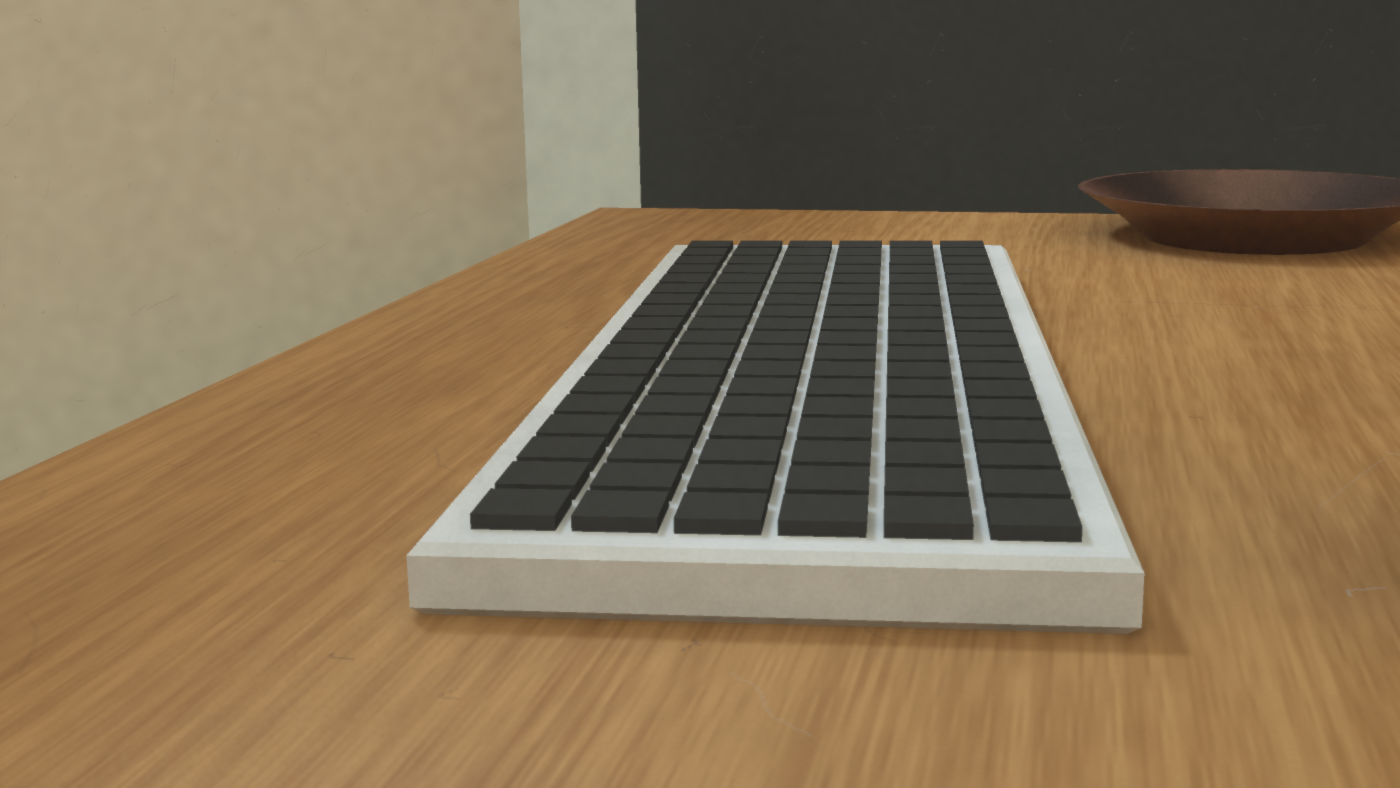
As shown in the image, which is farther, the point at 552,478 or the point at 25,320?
the point at 25,320

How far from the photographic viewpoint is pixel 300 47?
0.62m

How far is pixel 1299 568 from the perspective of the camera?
0.31 m

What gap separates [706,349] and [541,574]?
0.502ft

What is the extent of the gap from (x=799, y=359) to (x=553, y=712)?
0.18m

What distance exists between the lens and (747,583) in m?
0.28

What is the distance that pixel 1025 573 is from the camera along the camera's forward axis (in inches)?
10.98

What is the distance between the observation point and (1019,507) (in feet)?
0.97

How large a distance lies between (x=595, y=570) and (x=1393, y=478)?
19.3 centimetres

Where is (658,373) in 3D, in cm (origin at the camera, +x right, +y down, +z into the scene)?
(-1.1, -0.5, 42.0)

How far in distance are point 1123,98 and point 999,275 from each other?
399mm

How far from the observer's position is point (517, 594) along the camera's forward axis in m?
0.29

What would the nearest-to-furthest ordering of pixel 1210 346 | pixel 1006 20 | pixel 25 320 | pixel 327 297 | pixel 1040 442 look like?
pixel 1040 442 < pixel 25 320 < pixel 1210 346 < pixel 327 297 < pixel 1006 20

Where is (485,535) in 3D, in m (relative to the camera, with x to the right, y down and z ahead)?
(-0.039, 0.026, 0.296)

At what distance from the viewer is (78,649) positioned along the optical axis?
0.28 metres

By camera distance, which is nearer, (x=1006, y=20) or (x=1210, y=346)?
(x=1210, y=346)

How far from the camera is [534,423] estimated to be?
1.223ft

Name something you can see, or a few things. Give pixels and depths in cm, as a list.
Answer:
- plate (1252, 194): 76.7 cm
